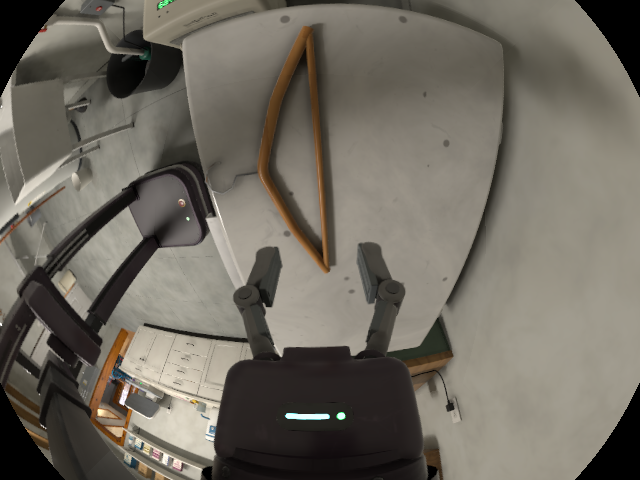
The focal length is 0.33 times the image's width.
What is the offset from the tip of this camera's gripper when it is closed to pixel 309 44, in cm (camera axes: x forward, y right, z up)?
(6.2, -1.2, 25.5)

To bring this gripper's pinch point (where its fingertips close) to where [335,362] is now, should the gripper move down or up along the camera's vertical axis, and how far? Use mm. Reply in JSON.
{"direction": "down", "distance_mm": 23}

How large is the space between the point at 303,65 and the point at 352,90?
7.4 centimetres

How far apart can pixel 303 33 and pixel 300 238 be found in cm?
30.8

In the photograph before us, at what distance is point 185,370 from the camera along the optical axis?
1756mm

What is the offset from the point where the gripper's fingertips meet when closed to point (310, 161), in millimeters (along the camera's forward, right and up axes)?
(170, -13, 126)

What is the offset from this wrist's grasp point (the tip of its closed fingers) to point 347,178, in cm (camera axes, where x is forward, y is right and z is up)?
(18.5, 4.2, 10.5)

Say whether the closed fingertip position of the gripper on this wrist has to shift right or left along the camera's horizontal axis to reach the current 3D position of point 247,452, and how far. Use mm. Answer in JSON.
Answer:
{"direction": "left", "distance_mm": 16}

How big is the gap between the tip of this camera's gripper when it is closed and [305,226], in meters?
0.238

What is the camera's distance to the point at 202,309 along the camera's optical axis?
193.3 cm

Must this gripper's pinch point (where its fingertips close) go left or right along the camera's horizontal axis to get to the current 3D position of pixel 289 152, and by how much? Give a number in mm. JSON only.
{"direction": "left", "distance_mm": 43}

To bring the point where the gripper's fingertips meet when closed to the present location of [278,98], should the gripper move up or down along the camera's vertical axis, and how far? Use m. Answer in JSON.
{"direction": "up", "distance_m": 0.193}

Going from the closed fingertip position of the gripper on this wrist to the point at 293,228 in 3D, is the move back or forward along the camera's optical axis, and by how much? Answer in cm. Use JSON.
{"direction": "forward", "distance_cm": 21.8}

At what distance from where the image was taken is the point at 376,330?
74mm

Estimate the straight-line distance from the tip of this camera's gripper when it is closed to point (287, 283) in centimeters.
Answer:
33.1

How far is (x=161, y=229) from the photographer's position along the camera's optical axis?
103.0 centimetres

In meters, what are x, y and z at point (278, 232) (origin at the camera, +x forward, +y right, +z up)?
(0.360, -0.072, 0.013)

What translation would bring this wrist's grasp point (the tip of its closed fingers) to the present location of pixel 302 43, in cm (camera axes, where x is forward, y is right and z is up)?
(6.0, -2.1, 25.5)

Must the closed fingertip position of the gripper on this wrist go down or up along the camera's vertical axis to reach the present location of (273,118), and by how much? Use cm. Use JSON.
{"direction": "up", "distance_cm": 17.1}
